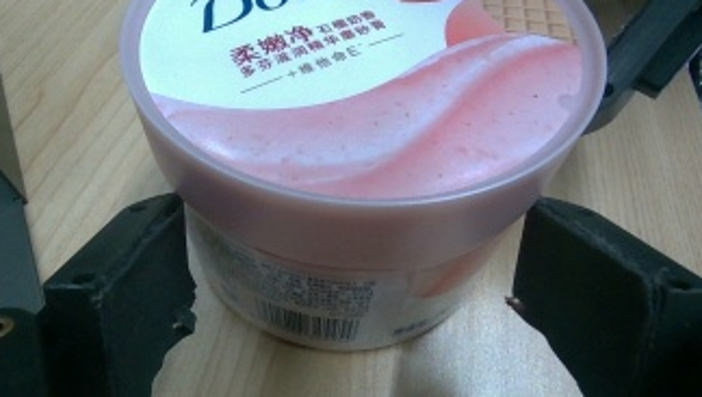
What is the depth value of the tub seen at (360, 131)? 2.8 inches.
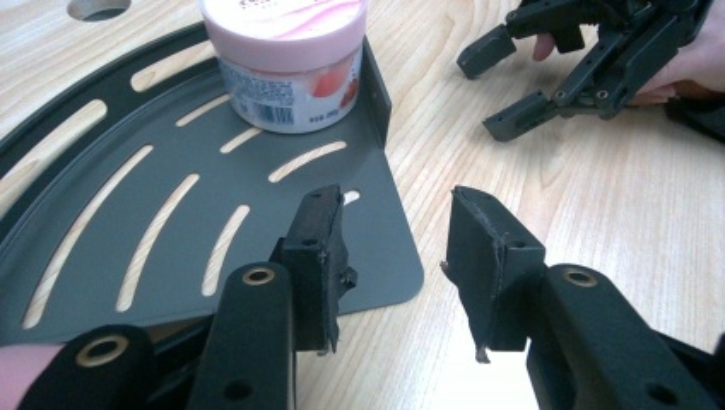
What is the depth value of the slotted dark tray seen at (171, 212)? 8.3 inches.
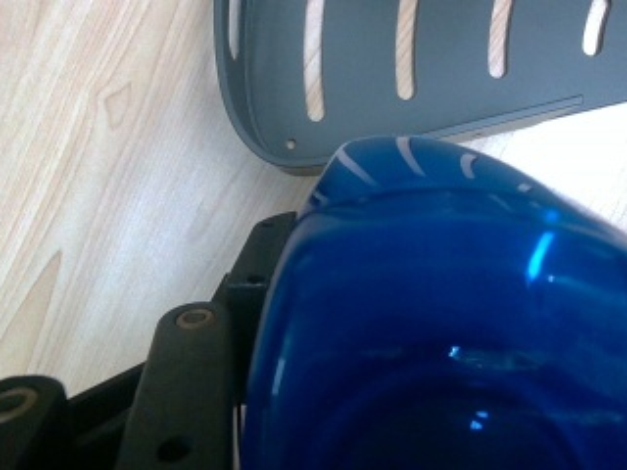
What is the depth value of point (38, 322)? 8.2 inches.
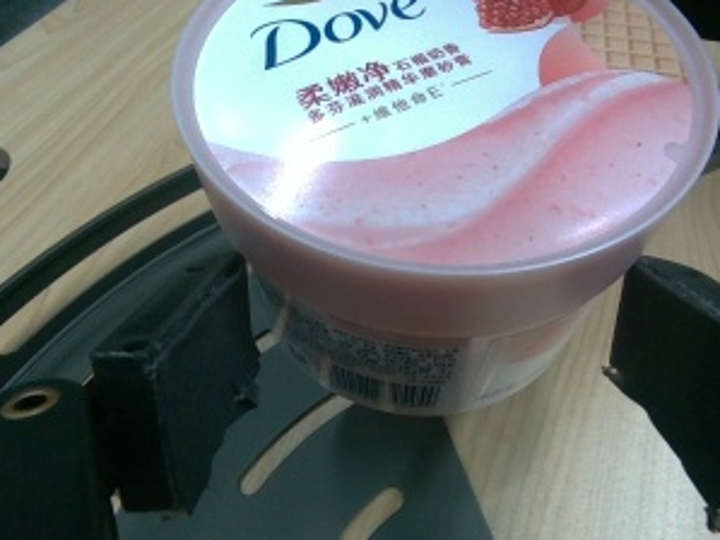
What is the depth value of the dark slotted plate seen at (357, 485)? 7.0 inches.
